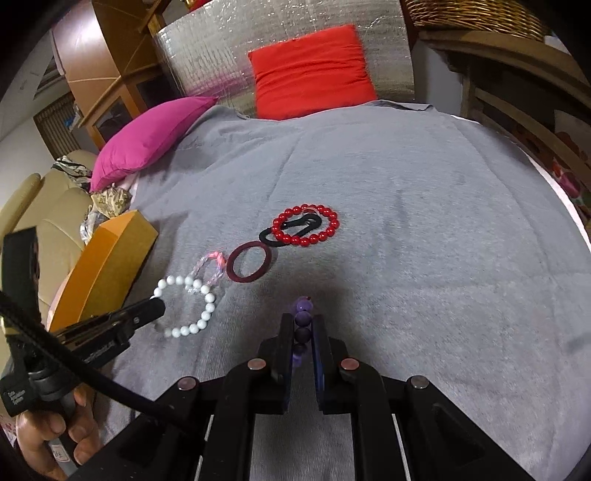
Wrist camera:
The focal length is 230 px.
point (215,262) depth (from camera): 25cm
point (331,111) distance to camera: 50cm
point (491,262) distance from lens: 16cm
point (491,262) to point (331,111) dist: 53cm
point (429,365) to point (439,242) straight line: 12cm
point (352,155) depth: 32cm
